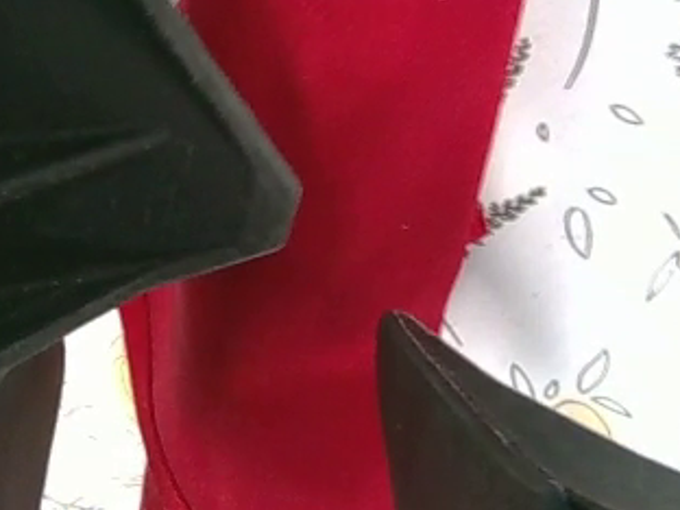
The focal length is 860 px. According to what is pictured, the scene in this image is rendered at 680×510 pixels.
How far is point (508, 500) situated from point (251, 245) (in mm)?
59

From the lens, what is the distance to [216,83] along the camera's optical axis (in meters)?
0.107

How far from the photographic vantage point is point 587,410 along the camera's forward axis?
0.180 m

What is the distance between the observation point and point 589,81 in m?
0.162

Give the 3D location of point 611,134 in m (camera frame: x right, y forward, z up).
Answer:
(0.049, 0.163, 0.022)

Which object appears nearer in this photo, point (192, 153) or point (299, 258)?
point (192, 153)

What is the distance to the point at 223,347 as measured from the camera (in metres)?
0.173

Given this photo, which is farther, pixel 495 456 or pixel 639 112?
pixel 639 112

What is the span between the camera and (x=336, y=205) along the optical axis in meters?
0.165

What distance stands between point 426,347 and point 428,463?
0.056 ft

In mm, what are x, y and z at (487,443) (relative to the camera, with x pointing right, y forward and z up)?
(15, 93, -20)

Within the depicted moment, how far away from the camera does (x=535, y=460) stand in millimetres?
88

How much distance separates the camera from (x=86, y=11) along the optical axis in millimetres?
89

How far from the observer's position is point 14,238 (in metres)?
0.100

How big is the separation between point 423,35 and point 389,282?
48 mm

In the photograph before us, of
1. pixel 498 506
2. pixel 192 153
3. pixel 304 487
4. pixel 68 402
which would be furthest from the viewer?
pixel 68 402

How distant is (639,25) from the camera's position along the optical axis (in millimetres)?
156

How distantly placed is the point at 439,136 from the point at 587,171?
1.12 inches

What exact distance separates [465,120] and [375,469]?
72 millimetres

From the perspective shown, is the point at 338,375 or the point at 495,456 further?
the point at 338,375

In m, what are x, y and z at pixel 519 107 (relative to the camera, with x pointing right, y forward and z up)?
(0.034, 0.168, 0.028)

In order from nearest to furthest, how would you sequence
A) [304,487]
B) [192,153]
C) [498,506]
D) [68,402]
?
[498,506], [192,153], [304,487], [68,402]

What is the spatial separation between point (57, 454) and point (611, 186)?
0.552 feet
